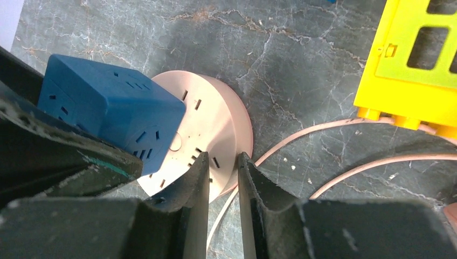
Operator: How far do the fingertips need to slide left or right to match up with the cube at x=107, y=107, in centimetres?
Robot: left: 5.4 centimetres
